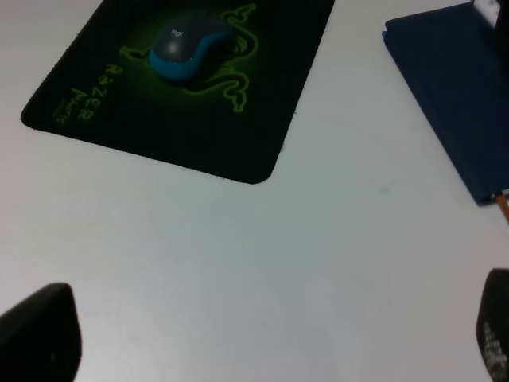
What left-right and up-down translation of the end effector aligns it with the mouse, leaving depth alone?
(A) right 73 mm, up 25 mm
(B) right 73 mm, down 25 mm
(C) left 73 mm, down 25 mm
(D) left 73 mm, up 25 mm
D

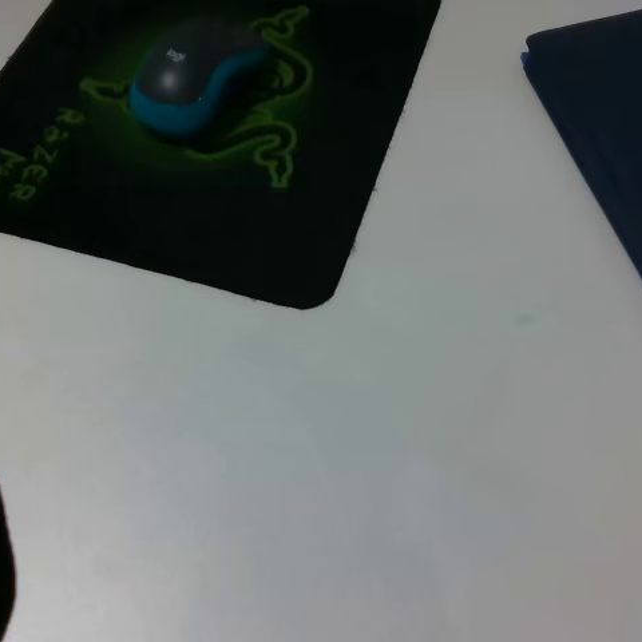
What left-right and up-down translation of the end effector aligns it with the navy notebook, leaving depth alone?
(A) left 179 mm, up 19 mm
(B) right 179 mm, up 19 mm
B

